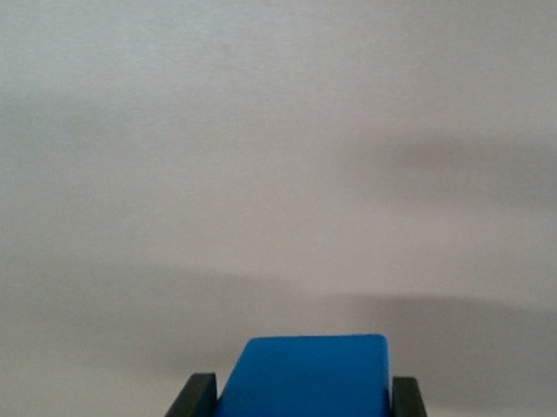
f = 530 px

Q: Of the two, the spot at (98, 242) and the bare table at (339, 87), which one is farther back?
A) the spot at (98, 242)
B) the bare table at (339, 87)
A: A
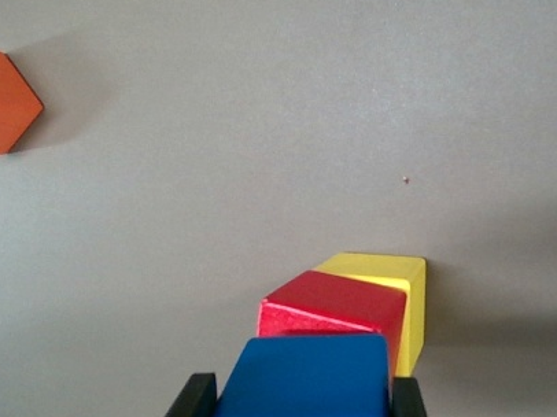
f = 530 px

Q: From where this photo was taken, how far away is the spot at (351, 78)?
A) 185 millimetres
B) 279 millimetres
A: B
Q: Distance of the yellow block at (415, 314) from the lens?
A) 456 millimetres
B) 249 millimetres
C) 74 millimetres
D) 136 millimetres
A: B
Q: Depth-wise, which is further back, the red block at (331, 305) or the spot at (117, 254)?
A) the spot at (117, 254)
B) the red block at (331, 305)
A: A
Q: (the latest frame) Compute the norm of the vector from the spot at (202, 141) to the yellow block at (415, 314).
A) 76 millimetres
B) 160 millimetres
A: B
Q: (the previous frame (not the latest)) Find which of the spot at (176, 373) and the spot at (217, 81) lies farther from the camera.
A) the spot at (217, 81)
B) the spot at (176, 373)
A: B
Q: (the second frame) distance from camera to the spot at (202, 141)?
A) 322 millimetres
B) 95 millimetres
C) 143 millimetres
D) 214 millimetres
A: A
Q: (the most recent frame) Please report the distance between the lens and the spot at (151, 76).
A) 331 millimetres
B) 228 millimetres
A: A
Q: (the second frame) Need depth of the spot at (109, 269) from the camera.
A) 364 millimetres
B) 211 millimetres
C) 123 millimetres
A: A
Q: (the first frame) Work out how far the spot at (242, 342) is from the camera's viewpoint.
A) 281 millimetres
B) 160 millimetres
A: A
